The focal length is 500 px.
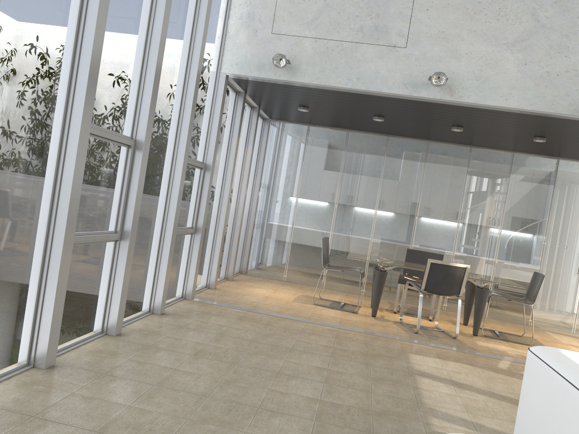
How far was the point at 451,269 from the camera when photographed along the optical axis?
6.02 m

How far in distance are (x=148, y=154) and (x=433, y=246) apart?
17.8ft

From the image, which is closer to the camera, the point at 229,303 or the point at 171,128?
the point at 171,128

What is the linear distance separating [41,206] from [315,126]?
5.90 metres

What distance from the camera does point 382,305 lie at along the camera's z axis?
25.2ft

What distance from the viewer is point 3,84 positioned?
8.61ft

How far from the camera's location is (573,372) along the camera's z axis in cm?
239

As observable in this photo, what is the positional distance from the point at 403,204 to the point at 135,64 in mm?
5398

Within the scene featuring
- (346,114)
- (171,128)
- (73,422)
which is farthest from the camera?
(346,114)

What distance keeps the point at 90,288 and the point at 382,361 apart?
2615 millimetres

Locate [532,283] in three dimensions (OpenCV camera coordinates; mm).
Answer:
(3307, 902, 6811)

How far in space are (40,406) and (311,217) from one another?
20.0 ft

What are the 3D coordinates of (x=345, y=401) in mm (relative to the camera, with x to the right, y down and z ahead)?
(391, 1282, 3481)

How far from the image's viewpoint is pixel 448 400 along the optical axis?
382cm

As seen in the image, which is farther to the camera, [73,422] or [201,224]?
[201,224]

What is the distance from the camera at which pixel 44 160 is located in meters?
3.06

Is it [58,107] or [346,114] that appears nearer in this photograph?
[58,107]

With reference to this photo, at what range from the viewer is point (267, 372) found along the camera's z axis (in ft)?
12.6

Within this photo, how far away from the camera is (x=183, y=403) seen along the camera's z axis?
3.03 meters

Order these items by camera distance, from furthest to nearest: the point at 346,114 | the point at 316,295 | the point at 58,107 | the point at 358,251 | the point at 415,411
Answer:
the point at 358,251
the point at 316,295
the point at 346,114
the point at 415,411
the point at 58,107

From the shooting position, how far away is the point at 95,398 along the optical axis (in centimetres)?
291

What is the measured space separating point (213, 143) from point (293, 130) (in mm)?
2868

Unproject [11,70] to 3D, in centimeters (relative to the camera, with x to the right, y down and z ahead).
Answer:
(-148, -78, 266)
